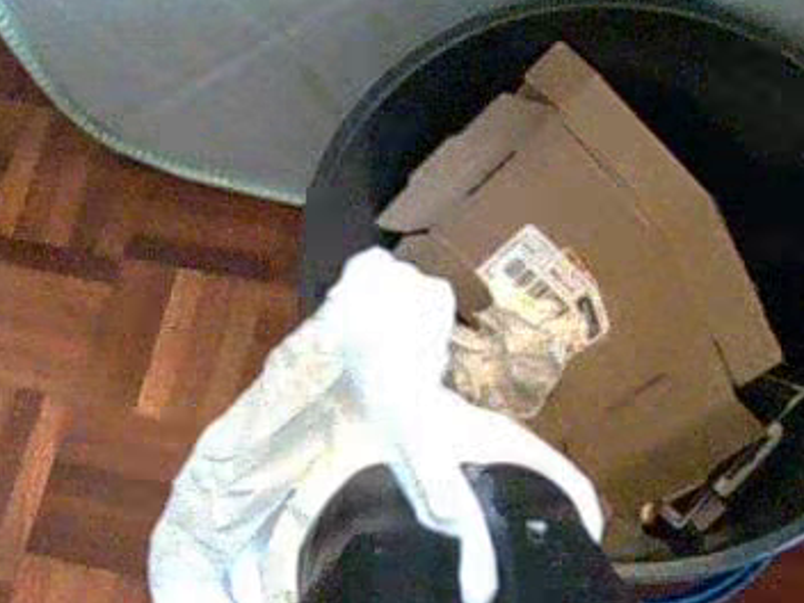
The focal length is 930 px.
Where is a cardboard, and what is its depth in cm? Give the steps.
Location: (556, 158)
Opposite edges: (470, 126), (737, 453)
Size in the image = √((737 - 470)² + (453 - 126)²) = 422 px
True size ≈ 22.1 cm
Depth = focal length · true size / size in the image = 930 · 22.1 / 422 = 48.7 cm
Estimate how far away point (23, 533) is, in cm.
69.7
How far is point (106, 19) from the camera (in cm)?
54.9
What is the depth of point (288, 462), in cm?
11.1
